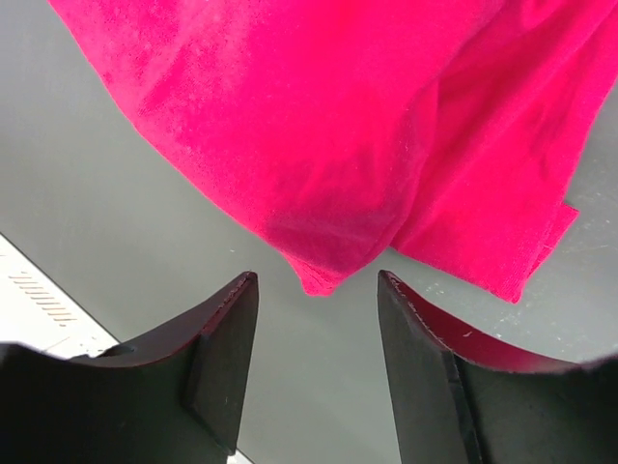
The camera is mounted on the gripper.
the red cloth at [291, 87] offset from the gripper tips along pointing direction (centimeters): 5
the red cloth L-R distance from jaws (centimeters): 1 to the left
